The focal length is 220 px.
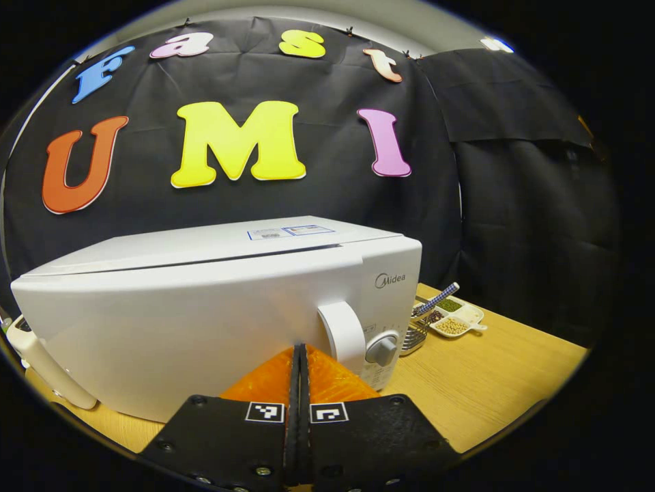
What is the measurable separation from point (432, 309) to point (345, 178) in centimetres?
46.1

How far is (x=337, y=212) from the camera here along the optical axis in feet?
1.979

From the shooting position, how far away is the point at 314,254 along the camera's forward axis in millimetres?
140

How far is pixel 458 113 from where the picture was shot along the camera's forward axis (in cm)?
67.4

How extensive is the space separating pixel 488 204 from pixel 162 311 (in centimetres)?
99.3

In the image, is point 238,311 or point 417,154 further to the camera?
point 417,154

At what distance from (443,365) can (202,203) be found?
24.20 inches

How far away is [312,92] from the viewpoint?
0.532 m

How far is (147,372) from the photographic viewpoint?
91mm

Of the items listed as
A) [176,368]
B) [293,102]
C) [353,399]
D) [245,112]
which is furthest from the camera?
[293,102]

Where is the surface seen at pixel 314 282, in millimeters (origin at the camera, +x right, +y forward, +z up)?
(-8, 132, -26)

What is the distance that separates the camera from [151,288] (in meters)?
0.091

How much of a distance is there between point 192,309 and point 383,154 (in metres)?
0.700

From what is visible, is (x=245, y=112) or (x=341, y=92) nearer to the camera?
(x=245, y=112)

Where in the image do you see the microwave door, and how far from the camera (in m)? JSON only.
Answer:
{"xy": [191, 329], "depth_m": 0.104}

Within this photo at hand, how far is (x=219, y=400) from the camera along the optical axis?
0.190ft

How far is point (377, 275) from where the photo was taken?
155 millimetres

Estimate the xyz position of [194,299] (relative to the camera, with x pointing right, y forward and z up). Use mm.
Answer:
(-74, 103, -35)
